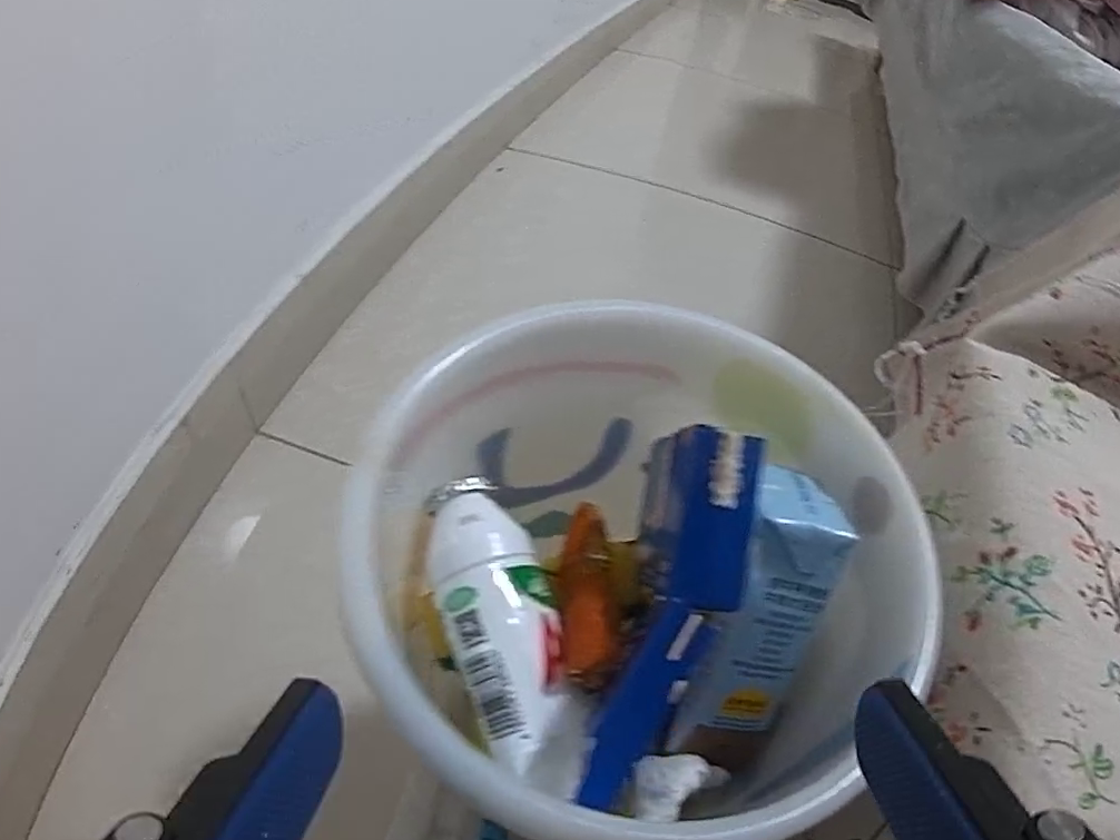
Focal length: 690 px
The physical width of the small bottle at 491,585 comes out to 0.038 meters.
